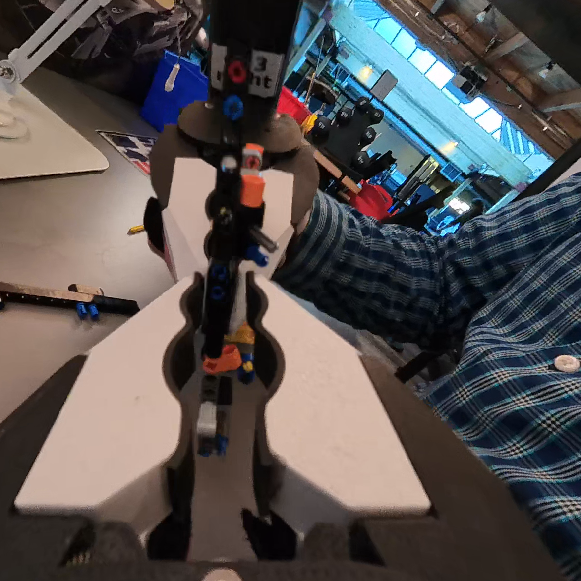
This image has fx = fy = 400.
Estimate depth: the surface at (475,212). [m] Just the number.
Answer: 5.437
0.15 metres — is the surface at (428,454) closer than that to the camera? Write 1 for yes and 0 for no.
Answer: 1
Who is nearer to the camera, the surface at (115,39) or the surface at (569,203)?
Answer: surface at (569,203)
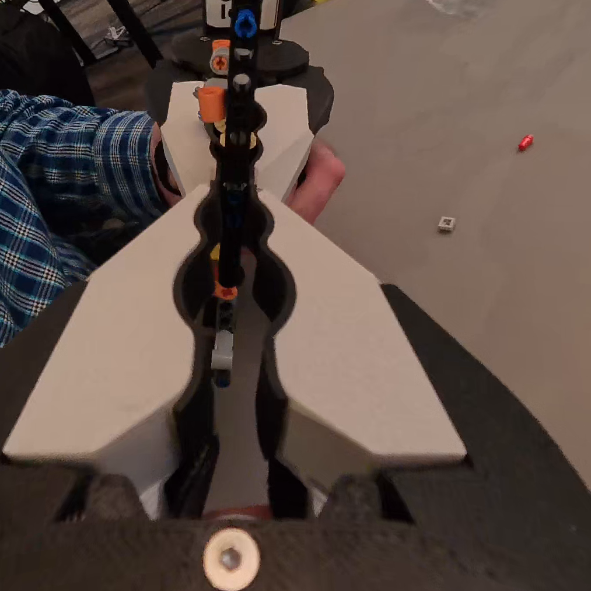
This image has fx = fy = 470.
Estimate depth: the surface at (290,346). [m] Just the number.
Answer: 0.082
0.14 metres — is the surface at (12,476) closer than that to the camera? Write 1 for yes and 0 for no.
Answer: 1
Who is nearer to the camera, the surface at (267,288) or the surface at (499,370)?
Answer: surface at (267,288)
